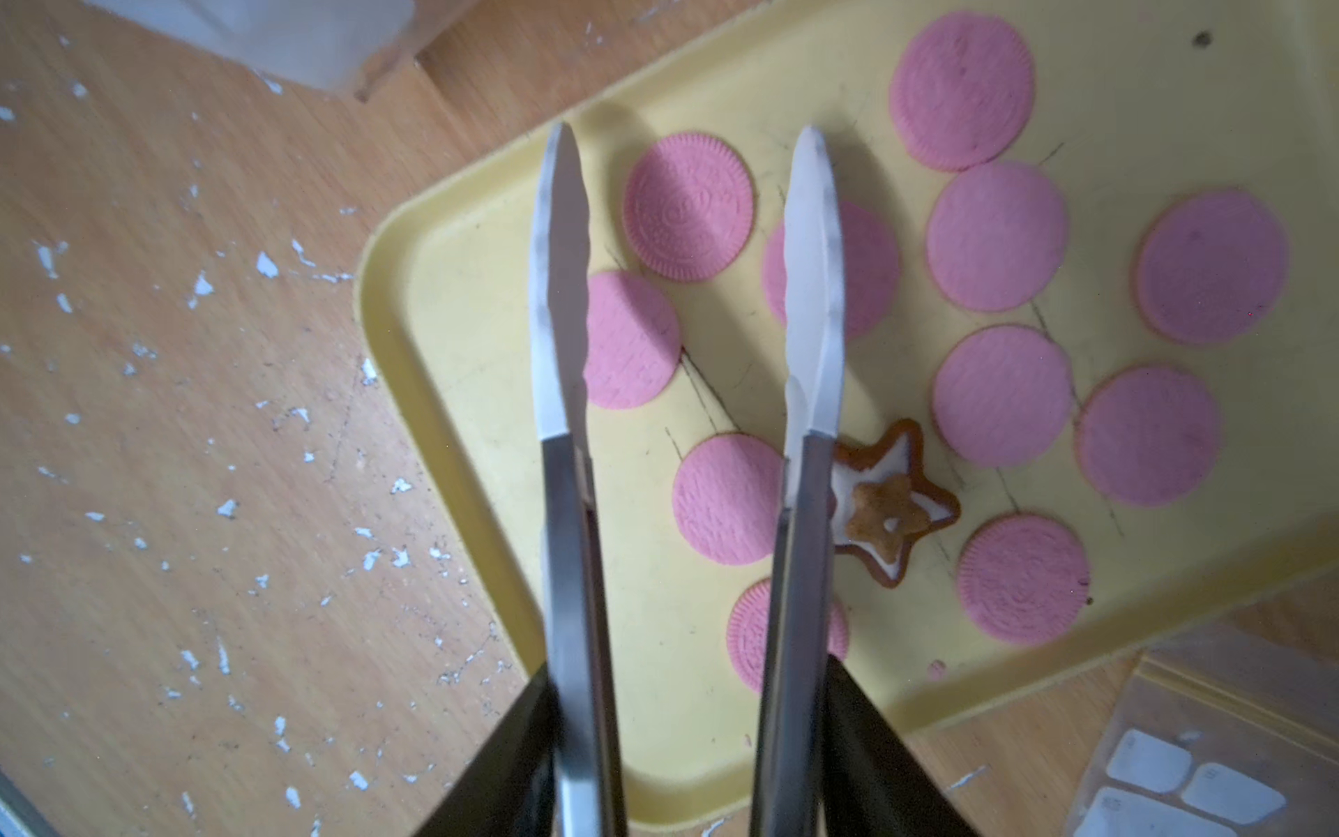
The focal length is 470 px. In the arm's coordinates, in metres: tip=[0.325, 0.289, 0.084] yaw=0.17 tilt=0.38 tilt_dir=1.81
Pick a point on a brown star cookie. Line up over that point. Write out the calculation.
Brown star cookie: at (888, 508)
Where the gripper would land: (685, 549)
Error right in the image: about 0.062 m
Error up in the image: about 0.020 m
Image right, in the arm's axes = (cos(yaw), sin(yaw)) = (cos(0.17), sin(0.17)) = (0.986, 0.169)
Image up, in the arm's axes = (-sin(yaw), cos(yaw)) = (-0.169, 0.986)
Move = error right * image right + error up * image up = 0.062 * (0.986, 0.169) + 0.020 * (-0.169, 0.986) = (0.058, 0.030) m
Target = tip + move = (0.325, 0.289) + (0.058, 0.030) = (0.383, 0.319) m
Length of the move = sqrt(0.058^2 + 0.030^2) = 0.065 m
Lined up to begin with (within 0.02 m)? 0.065 >= 0.02, so no
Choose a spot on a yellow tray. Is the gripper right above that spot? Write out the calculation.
Yellow tray: at (464, 326)
Where the gripper would land: (685, 549)
Error right in the image: about -0.078 m
Error up in the image: about 0.072 m
Image right, in the arm's axes = (cos(yaw), sin(yaw)) = (cos(0.17), sin(0.17)) = (0.986, 0.169)
Image up, in the arm's axes = (-sin(yaw), cos(yaw)) = (-0.169, 0.986)
Move = error right * image right + error up * image up = -0.078 * (0.986, 0.169) + 0.072 * (-0.169, 0.986) = (-0.089, 0.058) m
Target = tip + move = (0.325, 0.289) + (-0.089, 0.058) = (0.236, 0.347) m
Length of the move = sqrt((-0.089)^2 + 0.058^2) = 0.106 m
Lined up (within 0.02 m)? 0.106 >= 0.02, so no
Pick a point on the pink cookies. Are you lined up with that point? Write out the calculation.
Pink cookies: at (689, 206)
Where the gripper would land: (685, 549)
Error right in the image: about 0.000 m
Error up in the image: about 0.109 m
Image right, in the arm's axes = (cos(yaw), sin(yaw)) = (cos(0.17), sin(0.17)) = (0.986, 0.169)
Image up, in the arm's axes = (-sin(yaw), cos(yaw)) = (-0.169, 0.986)
Move = error right * image right + error up * image up = 0.000 * (0.986, 0.169) + 0.109 * (-0.169, 0.986) = (-0.018, 0.107) m
Target = tip + move = (0.325, 0.289) + (-0.018, 0.107) = (0.307, 0.396) m
Length of the move = sqrt((-0.018)^2 + 0.107^2) = 0.109 m
Lined up (within 0.02 m)? 0.109 >= 0.02, so no
